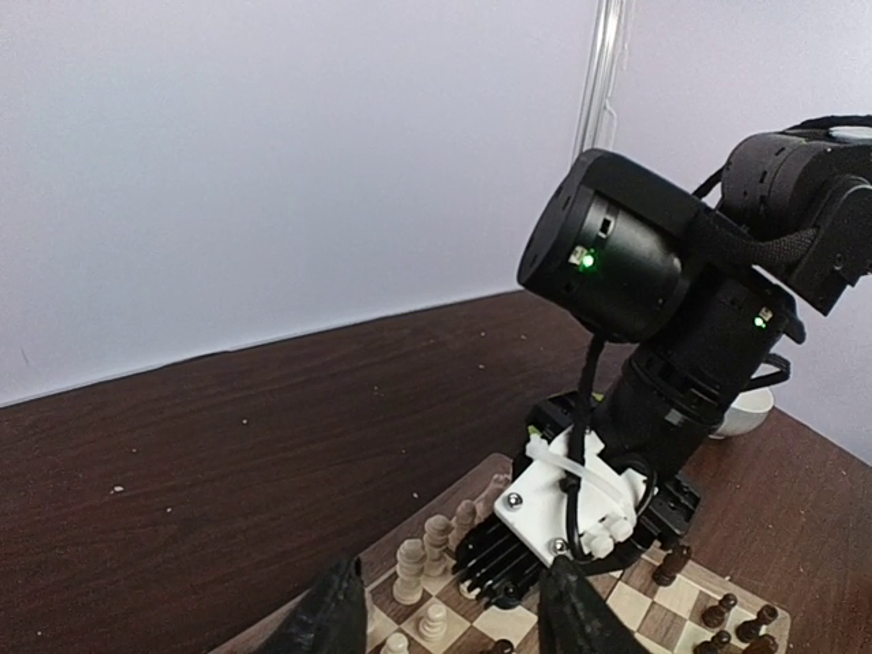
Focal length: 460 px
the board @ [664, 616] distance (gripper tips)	24.4 cm.
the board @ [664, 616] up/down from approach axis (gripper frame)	18.1 cm down.
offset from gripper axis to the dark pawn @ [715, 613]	17.7 cm right and 17.6 cm down.
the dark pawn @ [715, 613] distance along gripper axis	7.7 cm.
